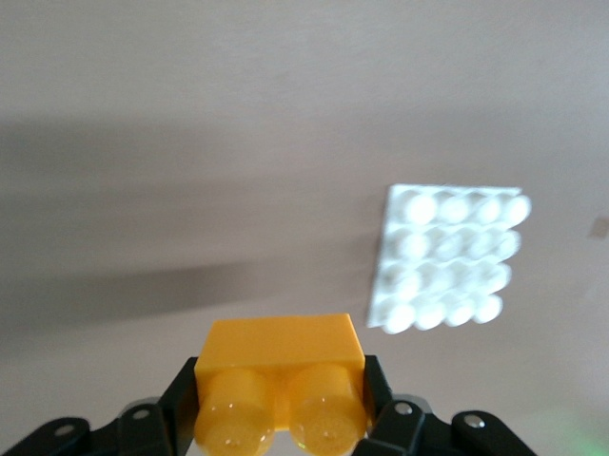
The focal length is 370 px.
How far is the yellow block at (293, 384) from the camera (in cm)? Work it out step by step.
Actual size ~ 6.1 cm
Opposite edges: (197, 384), (362, 384)
Size in the image = 362 - 197 = 165 px
Distance = focal length * actual size / size in the image = 370 * 6.1 / 165 = 13.7 cm
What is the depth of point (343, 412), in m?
0.122
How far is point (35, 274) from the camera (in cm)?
23.3
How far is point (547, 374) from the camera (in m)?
0.447
